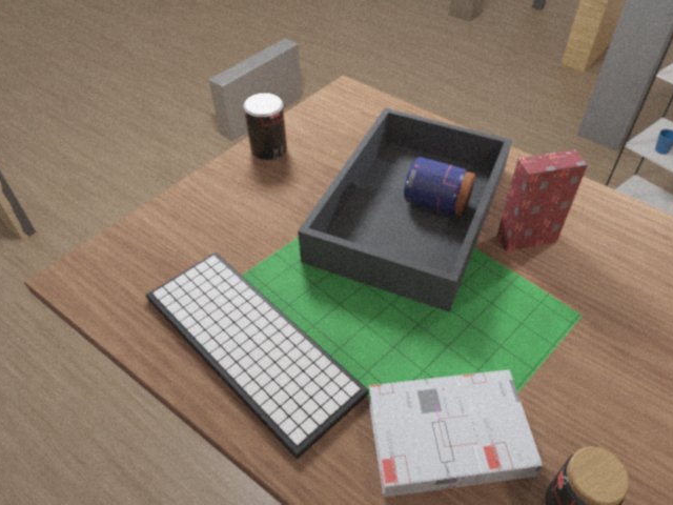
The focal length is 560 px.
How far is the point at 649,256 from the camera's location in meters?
0.933

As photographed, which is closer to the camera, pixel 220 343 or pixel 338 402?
pixel 338 402

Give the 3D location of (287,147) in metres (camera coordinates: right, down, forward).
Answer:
(-0.100, -0.215, 1.151)

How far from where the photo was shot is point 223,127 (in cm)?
270.5

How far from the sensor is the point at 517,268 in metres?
0.920

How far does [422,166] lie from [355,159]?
122mm

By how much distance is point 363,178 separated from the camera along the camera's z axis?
3.535 feet

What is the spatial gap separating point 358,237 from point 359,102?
16.85 inches

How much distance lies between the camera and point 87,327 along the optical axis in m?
0.858

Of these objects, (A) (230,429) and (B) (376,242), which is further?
(B) (376,242)

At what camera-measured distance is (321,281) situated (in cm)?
90.9

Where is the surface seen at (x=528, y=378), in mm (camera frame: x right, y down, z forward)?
(274, 179, 780)

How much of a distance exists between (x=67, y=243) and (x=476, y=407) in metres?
2.018

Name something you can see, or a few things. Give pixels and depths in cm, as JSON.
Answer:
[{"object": "box", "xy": [539, 199], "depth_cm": 86.6}, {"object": "can", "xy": [266, 126], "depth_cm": 105.9}, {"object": "book", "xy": [451, 432], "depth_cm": 69.3}, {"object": "keyboard", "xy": [259, 352], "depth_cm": 80.0}]

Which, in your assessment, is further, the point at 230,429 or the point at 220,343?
the point at 220,343

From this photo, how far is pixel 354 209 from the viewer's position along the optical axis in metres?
1.018

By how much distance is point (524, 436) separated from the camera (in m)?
0.687

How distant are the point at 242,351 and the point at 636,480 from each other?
0.545 m
